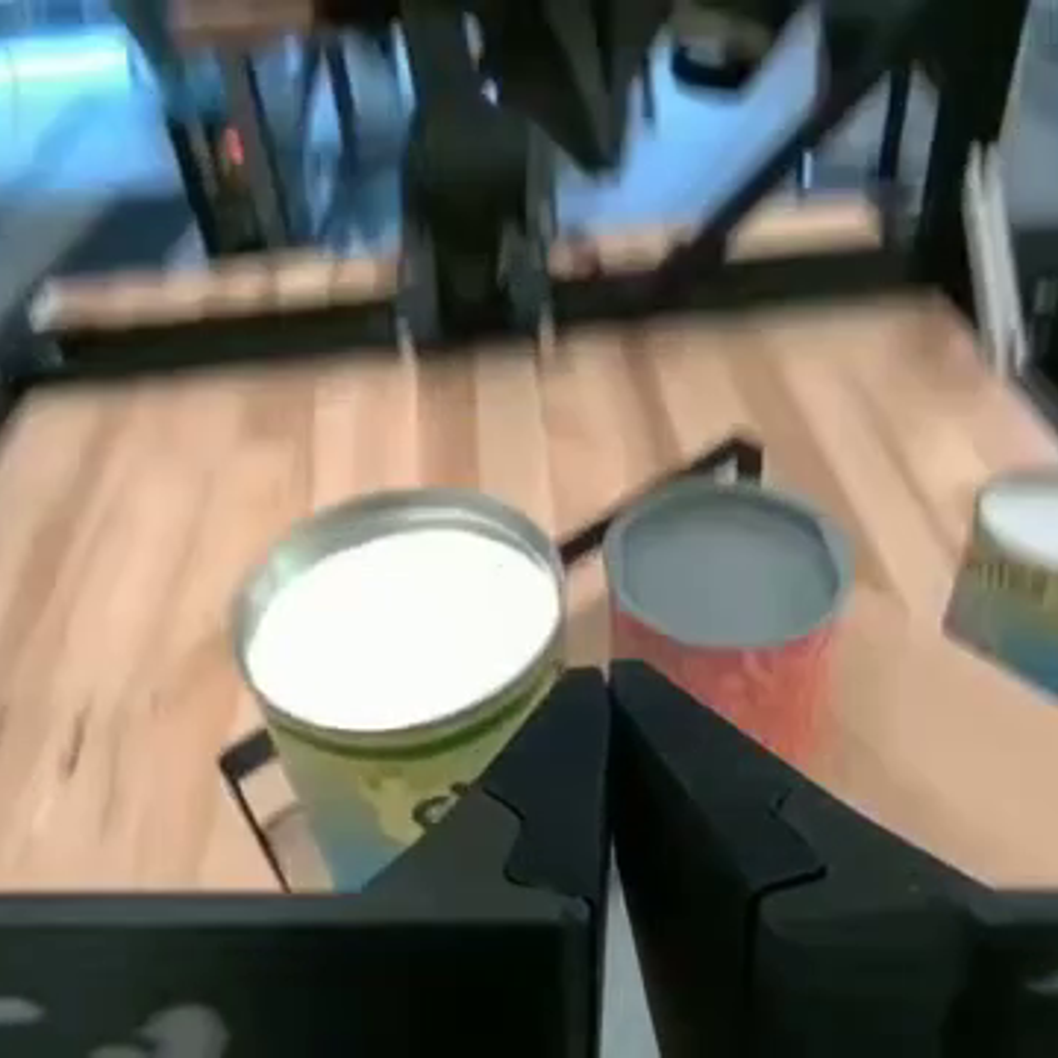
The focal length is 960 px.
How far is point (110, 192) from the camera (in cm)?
351.7
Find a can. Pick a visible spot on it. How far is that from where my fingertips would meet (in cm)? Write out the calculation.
Where the fingertips would meet: pixel (600, 706), depth ~ 11.0 cm
Can: pixel (401, 601), depth ~ 19.4 cm
Ahead = object depth - fingertip depth = 19.4 - 11.0 = 8.4 cm
Right of the fingertips ~ -3.3 cm
Down from the fingertips ~ -0.7 cm
Total distance = sqrt(ahead**2 + right**2 + down**2) = sqrt(8.4**2 + (-3.3)**2 + (-0.7)**2) = 9.1 cm
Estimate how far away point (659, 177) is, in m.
2.916
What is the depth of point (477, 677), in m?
0.176
